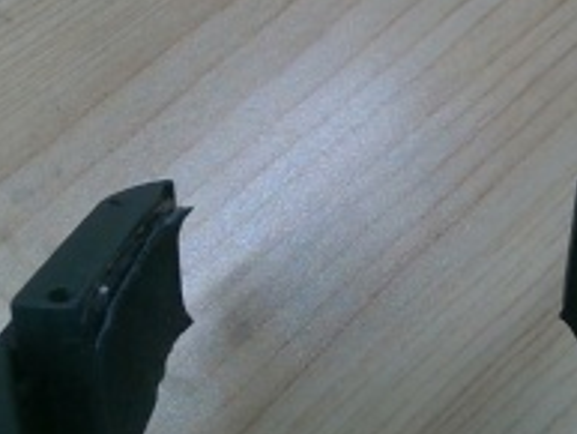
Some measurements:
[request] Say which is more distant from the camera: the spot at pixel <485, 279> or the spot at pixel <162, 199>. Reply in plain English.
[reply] Of the spot at pixel <485, 279> and the spot at pixel <162, 199>, the one with the larger depth is the spot at pixel <485, 279>.
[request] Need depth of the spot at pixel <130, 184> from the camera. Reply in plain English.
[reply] The range from the camera to the spot at pixel <130, 184> is 14.6 centimetres.
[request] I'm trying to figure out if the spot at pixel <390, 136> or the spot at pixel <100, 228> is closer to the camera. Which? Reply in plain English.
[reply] Comparing the spot at pixel <390, 136> with the spot at pixel <100, 228>, the nearer to the camera is the spot at pixel <100, 228>.
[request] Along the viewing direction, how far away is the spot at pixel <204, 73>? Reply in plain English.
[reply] The estimated depth of the spot at pixel <204, 73> from the camera is 15.1 centimetres.
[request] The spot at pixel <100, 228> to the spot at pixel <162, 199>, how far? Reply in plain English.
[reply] The straight-line distance between the spot at pixel <100, 228> and the spot at pixel <162, 199> is 1.2 centimetres.
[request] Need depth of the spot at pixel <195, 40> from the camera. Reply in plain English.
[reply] The depth at the spot at pixel <195, 40> is 15.3 centimetres.
